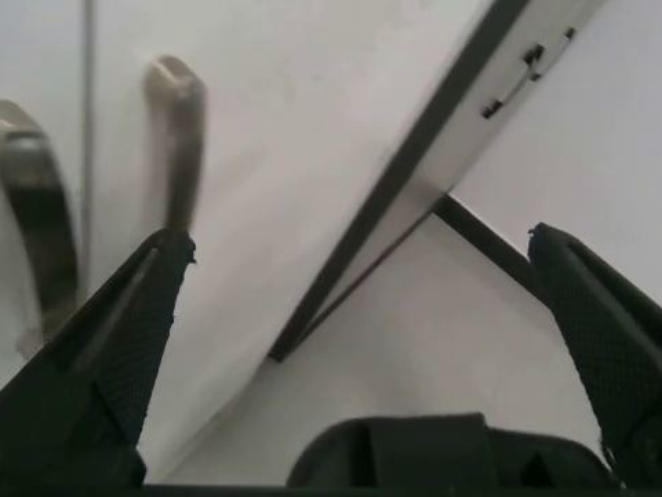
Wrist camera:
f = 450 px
Prompt: Which has more distance from the camera: the spot at <534, 170> or the spot at <283, 407>?
Response: The spot at <534, 170>

Prompt: Calculate the distance from the spot at <630, 158> to the spot at <578, 130>.
Response: 134 mm

Prompt: Depth-wise, the spot at <282, 399> or the spot at <585, 133>: which comes first?
Response: The spot at <282, 399>

Prompt: What depth would a depth sensor at the camera report for the spot at <578, 130>?
Response: 1082 mm

Prompt: Compute the depth of the spot at <515, 338> in camera coordinates.
Response: 1189 mm

Prompt: Please give distance of the spot at <282, 399> from the spot at <585, 133>.
Response: 937 mm

Prompt: Can you estimate how far the spot at <283, 407> is from the spot at <534, 170>?
Response: 881 mm

Prompt: distance from camera to the spot at <630, 158>?
Response: 1050 mm

